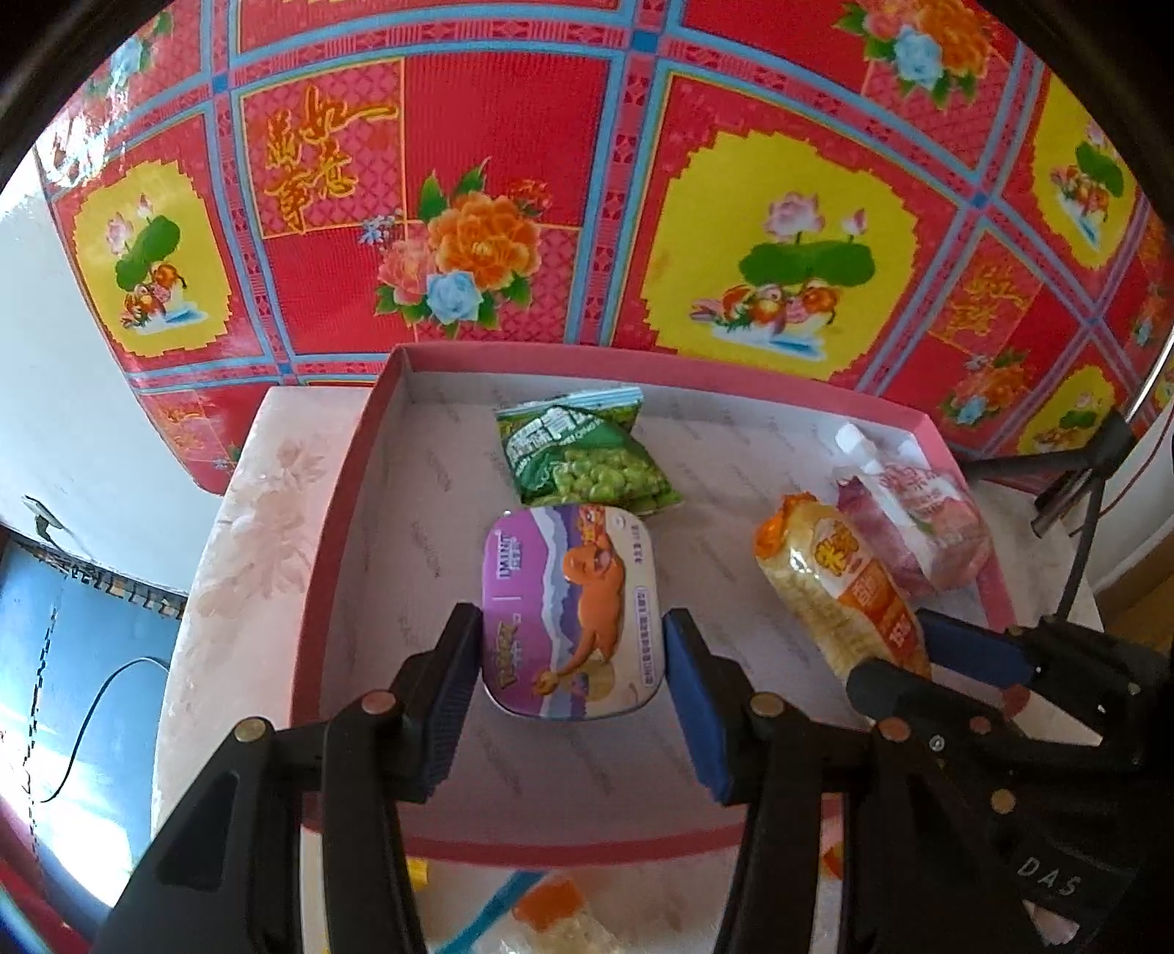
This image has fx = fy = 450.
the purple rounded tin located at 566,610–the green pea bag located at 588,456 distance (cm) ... 6
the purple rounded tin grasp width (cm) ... 5
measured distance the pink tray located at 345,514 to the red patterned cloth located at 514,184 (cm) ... 12
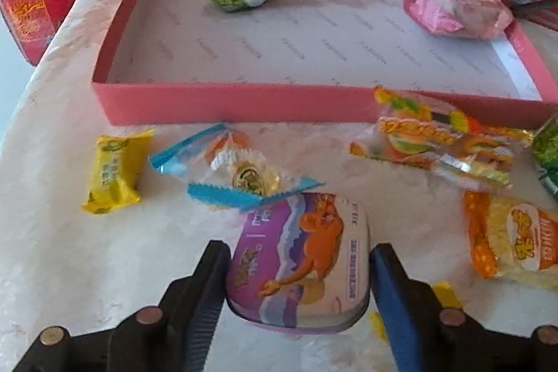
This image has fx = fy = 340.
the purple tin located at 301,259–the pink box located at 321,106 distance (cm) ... 8
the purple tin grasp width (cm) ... 5
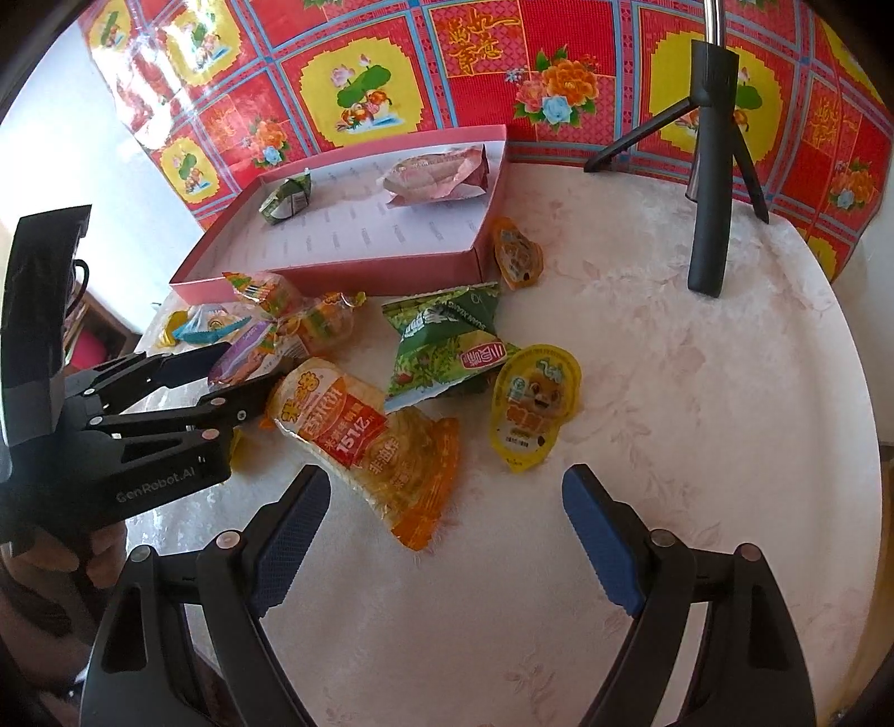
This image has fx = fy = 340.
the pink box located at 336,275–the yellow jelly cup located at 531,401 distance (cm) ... 12
